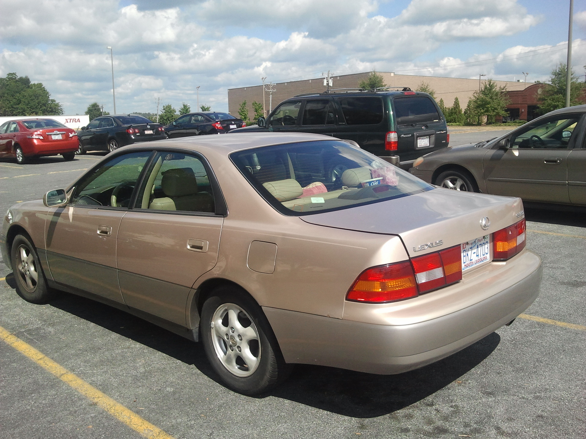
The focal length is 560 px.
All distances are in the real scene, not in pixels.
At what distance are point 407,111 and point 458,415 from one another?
27.1 feet

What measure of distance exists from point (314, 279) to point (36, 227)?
10.4 feet

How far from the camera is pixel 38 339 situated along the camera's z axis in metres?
4.43

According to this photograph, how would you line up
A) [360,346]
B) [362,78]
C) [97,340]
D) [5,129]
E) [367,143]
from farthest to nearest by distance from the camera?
1. [362,78]
2. [5,129]
3. [367,143]
4. [97,340]
5. [360,346]

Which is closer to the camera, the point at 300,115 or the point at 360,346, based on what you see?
the point at 360,346

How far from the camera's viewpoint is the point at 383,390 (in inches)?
135

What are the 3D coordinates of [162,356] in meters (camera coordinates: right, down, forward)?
(-0.94, 0.99, 4.05)

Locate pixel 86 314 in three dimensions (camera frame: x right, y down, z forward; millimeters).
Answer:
(-1844, 849, 5016)

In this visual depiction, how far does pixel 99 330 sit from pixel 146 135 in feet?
60.3

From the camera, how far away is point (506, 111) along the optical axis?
2854 inches

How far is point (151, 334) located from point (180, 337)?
27 centimetres

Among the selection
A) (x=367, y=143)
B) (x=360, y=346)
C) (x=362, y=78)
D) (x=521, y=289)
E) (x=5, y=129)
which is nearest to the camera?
(x=360, y=346)

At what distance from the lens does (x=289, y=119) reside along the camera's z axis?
39.2 feet

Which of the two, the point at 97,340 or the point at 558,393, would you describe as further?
the point at 97,340

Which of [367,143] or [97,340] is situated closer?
[97,340]

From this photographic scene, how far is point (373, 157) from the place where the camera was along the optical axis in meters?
4.34

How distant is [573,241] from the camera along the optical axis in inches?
270

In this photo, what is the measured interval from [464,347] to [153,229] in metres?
2.11

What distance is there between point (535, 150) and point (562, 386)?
5.25m

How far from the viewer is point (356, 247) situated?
2.81 metres

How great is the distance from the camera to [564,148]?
7.64m

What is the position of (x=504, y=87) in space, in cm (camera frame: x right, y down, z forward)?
(2529, -1571, 6700)

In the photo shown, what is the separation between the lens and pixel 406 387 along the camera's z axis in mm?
3451
